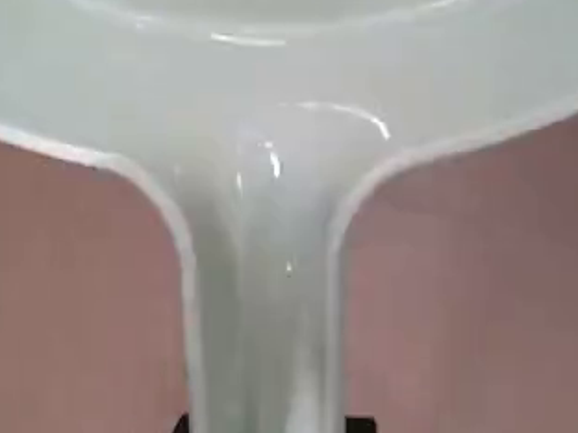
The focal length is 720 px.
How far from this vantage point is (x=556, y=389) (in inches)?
16.65

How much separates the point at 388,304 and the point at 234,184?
0.32 metres

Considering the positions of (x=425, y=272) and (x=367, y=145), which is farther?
(x=425, y=272)

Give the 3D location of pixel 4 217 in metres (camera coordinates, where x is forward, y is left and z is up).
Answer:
(0.507, 0.197, -0.001)

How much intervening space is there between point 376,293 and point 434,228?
0.06 m

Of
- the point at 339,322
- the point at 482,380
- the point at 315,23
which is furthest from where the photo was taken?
the point at 482,380

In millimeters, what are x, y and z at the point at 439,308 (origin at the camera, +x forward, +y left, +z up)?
(427, -91, -55)

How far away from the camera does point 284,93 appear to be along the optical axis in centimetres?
14.9

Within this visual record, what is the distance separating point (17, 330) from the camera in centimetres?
54.6

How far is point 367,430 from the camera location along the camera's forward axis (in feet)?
0.46

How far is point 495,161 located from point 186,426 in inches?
11.08

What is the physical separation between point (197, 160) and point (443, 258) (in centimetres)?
30.0

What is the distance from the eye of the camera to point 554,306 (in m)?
0.40

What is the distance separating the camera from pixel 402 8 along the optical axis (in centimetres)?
15.8

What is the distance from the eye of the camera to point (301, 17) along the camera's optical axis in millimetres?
161

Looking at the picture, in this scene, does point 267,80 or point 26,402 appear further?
point 26,402

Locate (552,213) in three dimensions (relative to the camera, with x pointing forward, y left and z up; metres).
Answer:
(0.383, -0.143, 0.001)

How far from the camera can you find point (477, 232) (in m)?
0.40

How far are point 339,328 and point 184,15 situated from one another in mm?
80

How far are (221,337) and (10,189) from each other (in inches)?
16.13

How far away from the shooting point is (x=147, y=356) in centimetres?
51.6

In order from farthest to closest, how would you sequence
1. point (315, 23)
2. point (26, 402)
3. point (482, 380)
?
point (26, 402) > point (482, 380) > point (315, 23)

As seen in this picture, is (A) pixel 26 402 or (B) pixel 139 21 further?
(A) pixel 26 402
